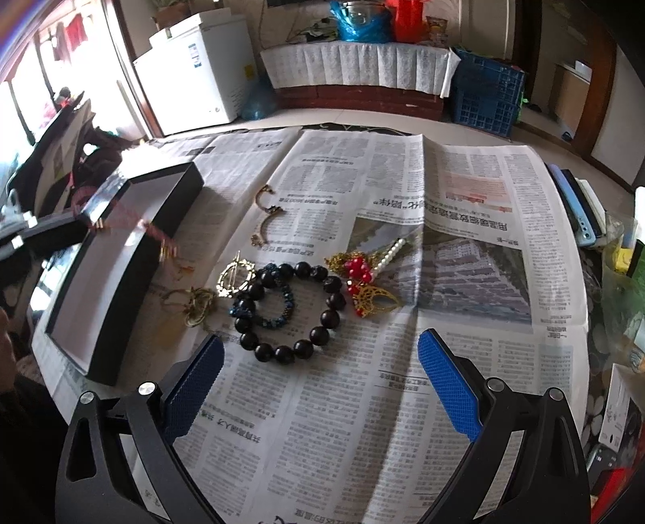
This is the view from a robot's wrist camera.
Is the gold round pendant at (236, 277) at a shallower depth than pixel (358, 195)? yes
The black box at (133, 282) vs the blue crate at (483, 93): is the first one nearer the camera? yes
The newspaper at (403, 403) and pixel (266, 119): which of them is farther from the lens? pixel (266, 119)
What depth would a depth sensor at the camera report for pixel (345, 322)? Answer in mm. ~184 millimetres
